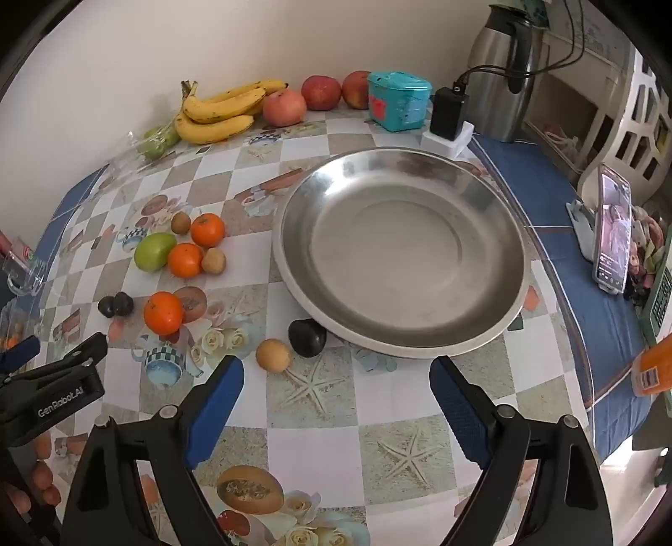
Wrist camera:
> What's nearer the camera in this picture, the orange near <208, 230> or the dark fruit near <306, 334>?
dark fruit
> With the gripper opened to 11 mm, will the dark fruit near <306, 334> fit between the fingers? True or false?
false
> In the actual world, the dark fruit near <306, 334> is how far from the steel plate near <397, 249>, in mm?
118
